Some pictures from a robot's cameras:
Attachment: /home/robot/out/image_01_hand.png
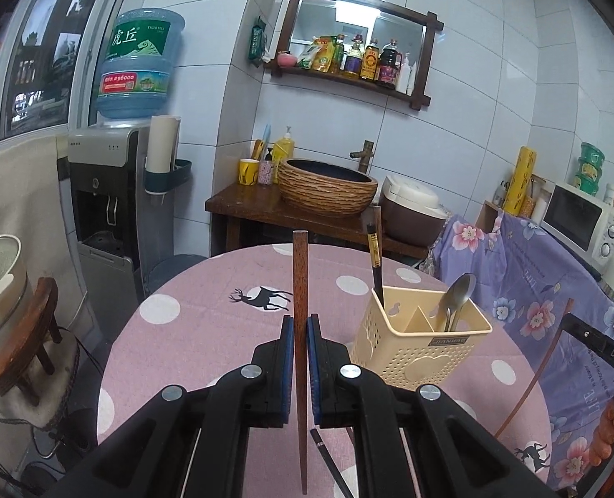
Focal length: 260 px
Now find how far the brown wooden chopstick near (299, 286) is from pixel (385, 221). 77.4 cm
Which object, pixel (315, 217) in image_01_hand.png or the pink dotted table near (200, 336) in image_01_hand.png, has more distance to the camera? Pixel (315, 217) in image_01_hand.png
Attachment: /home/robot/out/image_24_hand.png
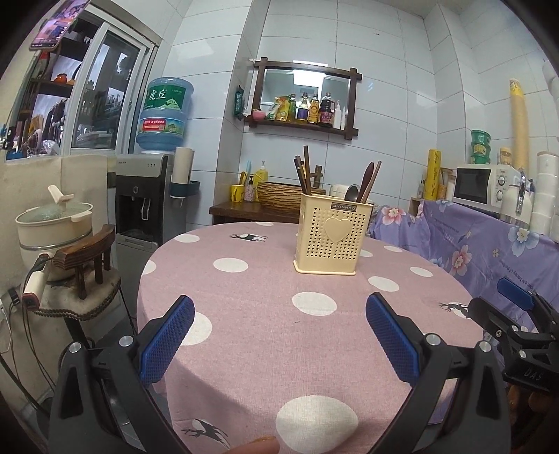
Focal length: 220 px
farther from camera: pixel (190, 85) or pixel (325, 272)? Pixel (190, 85)
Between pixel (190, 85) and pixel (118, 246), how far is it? 92.2 cm
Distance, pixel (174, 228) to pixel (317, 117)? 109.1 cm
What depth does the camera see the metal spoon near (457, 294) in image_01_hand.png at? 25.6 cm
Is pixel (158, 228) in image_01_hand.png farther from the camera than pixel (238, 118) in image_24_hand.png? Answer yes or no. No
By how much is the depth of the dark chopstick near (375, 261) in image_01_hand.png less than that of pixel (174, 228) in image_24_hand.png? 78.8 cm
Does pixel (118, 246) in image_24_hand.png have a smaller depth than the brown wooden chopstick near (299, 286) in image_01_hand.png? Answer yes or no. No
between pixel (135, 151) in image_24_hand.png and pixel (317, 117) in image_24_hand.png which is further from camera Pixel (317, 117) in image_24_hand.png
